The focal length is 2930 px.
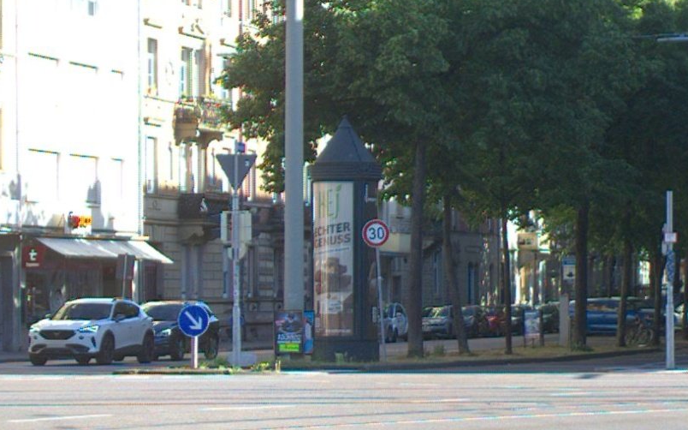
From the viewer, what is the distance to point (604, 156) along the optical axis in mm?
75044

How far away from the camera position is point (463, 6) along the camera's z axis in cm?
6817

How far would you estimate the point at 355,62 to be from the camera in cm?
6898

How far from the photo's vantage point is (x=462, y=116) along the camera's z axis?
225ft

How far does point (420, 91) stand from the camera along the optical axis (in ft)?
222

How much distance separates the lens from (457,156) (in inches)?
2902

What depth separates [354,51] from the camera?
225 feet

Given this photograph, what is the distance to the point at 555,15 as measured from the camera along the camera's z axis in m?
69.1

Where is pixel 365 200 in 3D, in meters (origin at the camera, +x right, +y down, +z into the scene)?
(0.49, -0.30, 65.14)

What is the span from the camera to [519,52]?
69.1 meters
